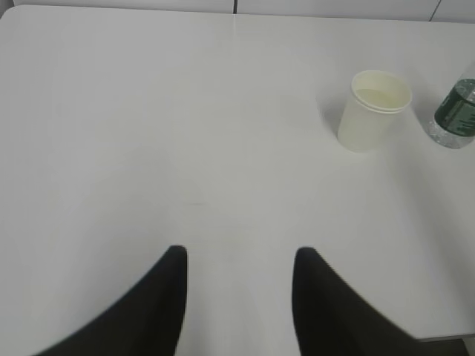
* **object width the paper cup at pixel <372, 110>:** 6 centimetres.
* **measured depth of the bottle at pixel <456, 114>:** 46 centimetres.
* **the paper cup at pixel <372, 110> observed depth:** 41 centimetres.
